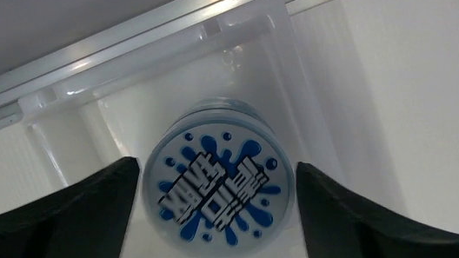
Measured at the fingertips, my distance to the tape roll at x=216, y=192 is 0.013 meters.
